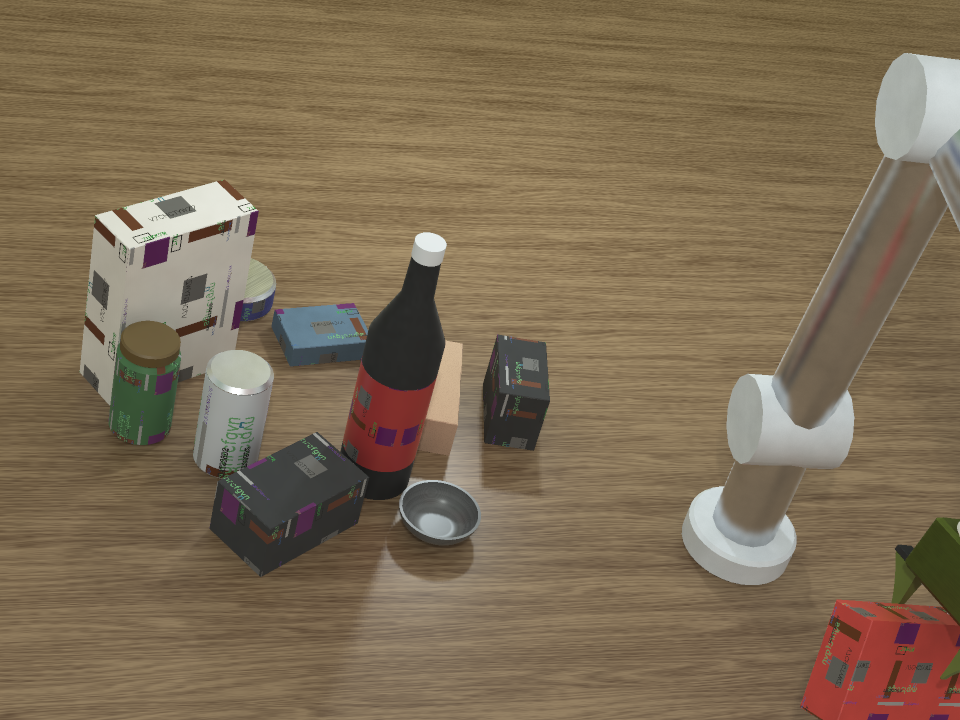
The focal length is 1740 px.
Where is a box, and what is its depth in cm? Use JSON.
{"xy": [288, 503], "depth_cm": 165.2}
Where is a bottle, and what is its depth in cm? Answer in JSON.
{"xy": [397, 377], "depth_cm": 167.4}
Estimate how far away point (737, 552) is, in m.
1.783
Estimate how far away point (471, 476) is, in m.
1.835
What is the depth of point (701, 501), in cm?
183.2
